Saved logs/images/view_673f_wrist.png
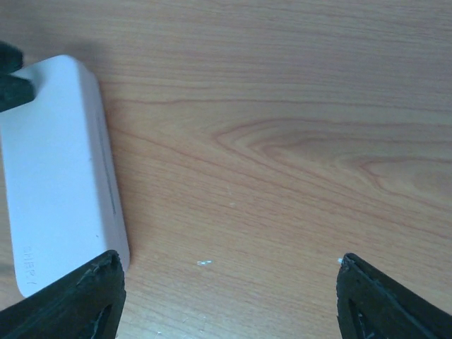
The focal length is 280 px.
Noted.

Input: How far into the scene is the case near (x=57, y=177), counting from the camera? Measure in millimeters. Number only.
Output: 182
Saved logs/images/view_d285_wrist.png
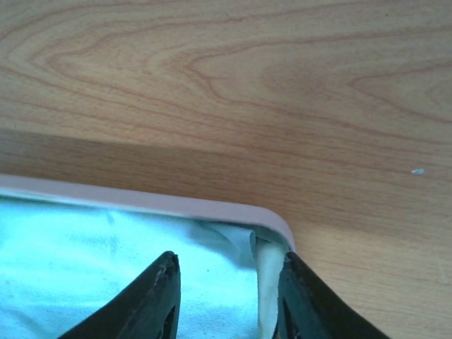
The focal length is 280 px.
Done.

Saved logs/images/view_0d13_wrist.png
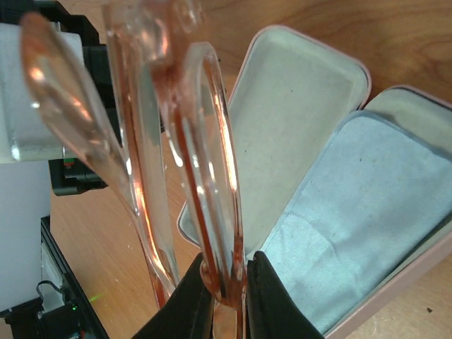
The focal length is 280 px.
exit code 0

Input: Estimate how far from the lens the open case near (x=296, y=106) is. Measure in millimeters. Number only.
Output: 169
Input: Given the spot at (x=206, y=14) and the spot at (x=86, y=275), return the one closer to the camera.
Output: spot at (x=206, y=14)
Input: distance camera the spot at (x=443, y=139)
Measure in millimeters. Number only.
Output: 121
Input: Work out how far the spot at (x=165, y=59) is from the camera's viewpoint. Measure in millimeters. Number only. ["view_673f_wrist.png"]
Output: 213
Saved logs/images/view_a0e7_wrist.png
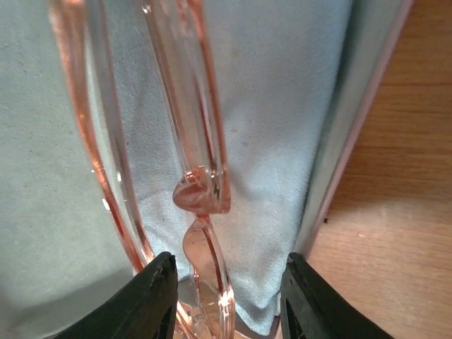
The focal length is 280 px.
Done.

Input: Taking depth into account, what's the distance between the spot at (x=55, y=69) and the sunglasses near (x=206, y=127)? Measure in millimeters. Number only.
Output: 50
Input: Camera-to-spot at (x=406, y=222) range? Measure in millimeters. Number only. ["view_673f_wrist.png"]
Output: 172
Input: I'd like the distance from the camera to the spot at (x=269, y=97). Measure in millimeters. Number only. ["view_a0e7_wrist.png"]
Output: 78
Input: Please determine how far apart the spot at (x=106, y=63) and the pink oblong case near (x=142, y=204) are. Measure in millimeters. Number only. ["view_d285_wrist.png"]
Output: 65
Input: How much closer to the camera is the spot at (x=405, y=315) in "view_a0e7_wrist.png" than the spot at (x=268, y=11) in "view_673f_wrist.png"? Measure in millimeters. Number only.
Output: 100
